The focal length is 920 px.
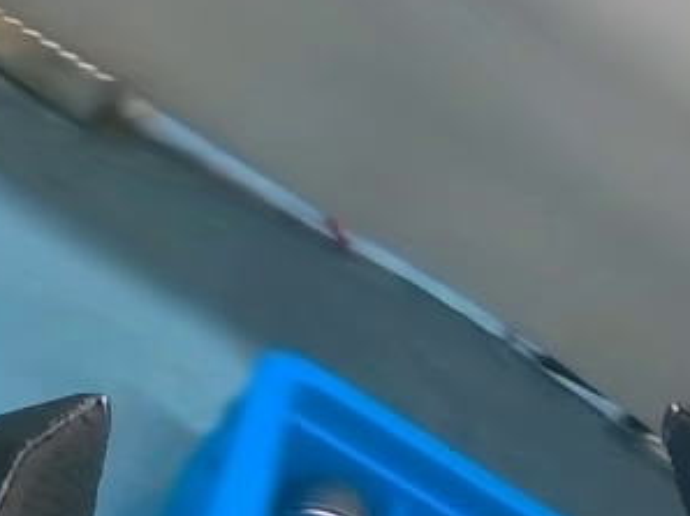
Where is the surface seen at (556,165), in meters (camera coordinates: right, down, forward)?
(0.135, -0.058, 0.599)

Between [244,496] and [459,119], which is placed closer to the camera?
[244,496]

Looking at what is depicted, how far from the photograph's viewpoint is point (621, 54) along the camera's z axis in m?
0.57

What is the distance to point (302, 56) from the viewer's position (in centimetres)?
56.9

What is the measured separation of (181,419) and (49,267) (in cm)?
9.4

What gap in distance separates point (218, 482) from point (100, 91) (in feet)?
1.28

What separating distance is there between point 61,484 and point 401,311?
508 mm

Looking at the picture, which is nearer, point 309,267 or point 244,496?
point 244,496

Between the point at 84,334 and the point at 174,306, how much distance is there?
72 mm

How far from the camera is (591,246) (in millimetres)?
620

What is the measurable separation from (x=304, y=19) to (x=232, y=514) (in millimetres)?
411

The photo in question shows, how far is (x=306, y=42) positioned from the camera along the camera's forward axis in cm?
56.5

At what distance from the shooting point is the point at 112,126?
1.881ft

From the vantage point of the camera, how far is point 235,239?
53.6 cm

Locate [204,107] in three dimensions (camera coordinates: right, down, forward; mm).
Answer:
(-88, -94, 578)

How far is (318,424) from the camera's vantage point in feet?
0.92

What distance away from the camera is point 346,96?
0.58m

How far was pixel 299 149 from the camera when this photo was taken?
0.59 meters

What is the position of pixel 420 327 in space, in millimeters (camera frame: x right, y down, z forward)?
(47, 46, 586)

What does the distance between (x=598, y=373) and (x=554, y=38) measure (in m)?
0.24

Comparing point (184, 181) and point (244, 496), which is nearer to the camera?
point (244, 496)
